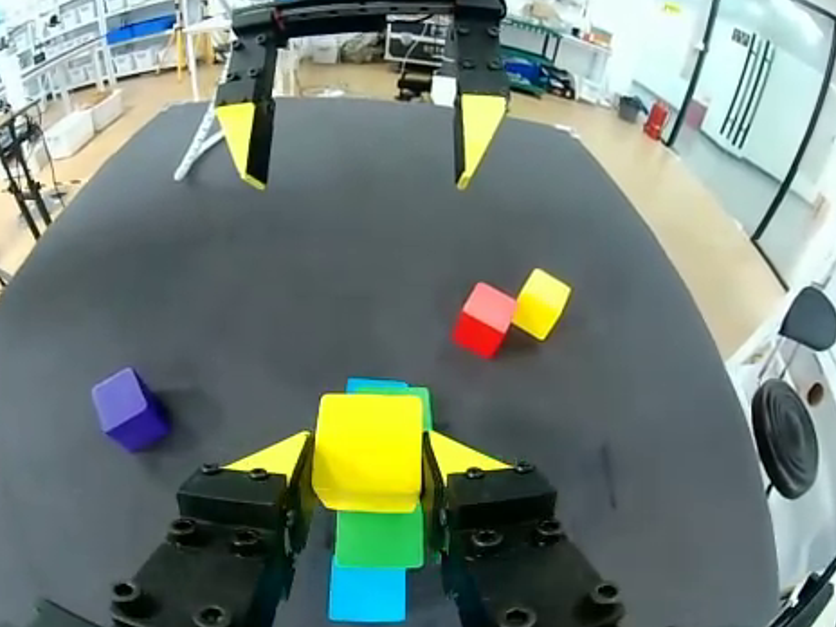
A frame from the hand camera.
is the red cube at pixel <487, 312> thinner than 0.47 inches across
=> no
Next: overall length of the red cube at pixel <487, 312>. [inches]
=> 1.7
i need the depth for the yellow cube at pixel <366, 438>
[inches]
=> 3.8
